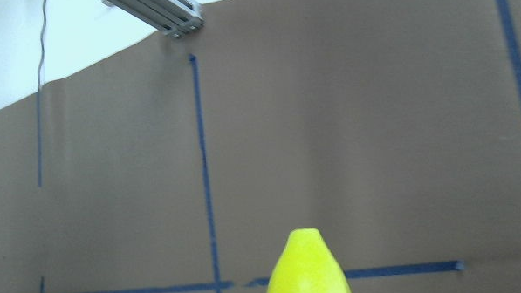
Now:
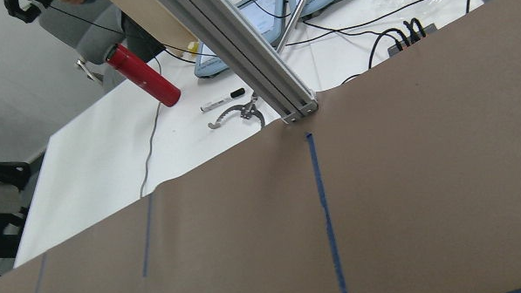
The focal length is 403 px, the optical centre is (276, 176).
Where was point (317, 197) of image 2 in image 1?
[197, 136]
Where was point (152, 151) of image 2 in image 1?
[46, 22]
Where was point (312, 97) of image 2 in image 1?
[195, 12]
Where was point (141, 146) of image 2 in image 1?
[35, 12]
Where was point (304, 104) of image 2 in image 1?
[185, 20]
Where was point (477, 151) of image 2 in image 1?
[351, 119]
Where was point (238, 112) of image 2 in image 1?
out of view
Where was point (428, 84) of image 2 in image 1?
[321, 19]
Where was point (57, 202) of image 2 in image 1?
out of view
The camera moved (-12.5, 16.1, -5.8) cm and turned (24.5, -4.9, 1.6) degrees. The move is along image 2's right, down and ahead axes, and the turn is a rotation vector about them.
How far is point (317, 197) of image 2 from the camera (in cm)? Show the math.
Same point in image 1: (197, 136)
Lens distortion: small
Corrected for the turn = (197, 136) rotated by (-24.5, 4.9, -1.6) degrees = (231, 315)
Shift in y = 315 - 197 = 118 px
Pixels from centre = 315 - 176 = 139 px
Depth = (focal length · move down - pixels from centre · move ahead) / shift = (403 · 16.1 - 139 · (-5.8)) / 118 = (6488.3 - (-806.2)) / 118 = 7294.5 / 118 = 61.8 cm
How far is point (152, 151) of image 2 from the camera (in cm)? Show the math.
Same point in image 1: (46, 22)
Lens distortion: small
Corrected for the turn = (46, 22) rotated by (-24.5, 4.9, -1.6) degrees = (100, 209)
Shift in y = 209 - 151 = 58 px
Pixels from centre = 209 - 176 = 33 px
Depth = (focal length · move down - pixels from centre · move ahead) / shift = (403 · 16.1 - 33 · (-5.8)) / 58 = (6488.3 - (-191.4)) / 58 = 6679.7 / 58 = 115.2 cm
